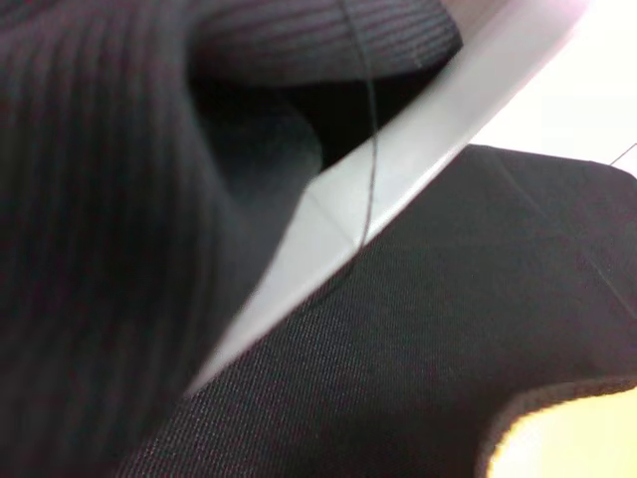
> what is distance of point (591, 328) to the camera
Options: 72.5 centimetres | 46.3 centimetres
46.3 centimetres
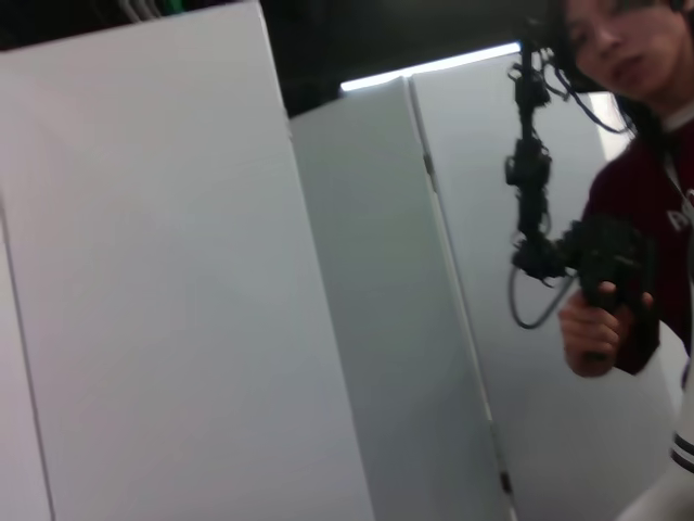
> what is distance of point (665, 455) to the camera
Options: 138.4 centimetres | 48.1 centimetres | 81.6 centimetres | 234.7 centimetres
138.4 centimetres
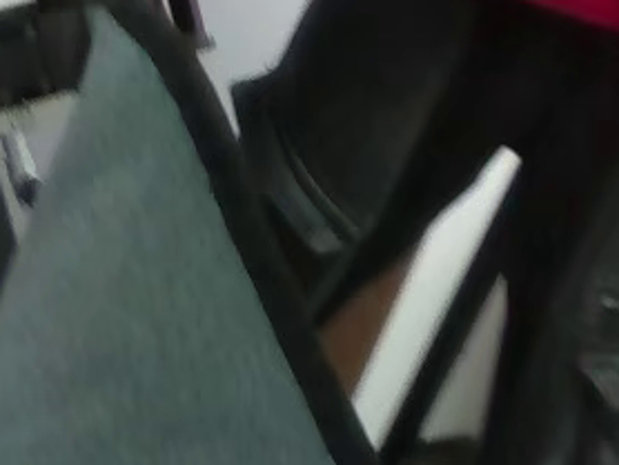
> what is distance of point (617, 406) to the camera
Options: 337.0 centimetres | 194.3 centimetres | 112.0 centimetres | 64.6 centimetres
112.0 centimetres
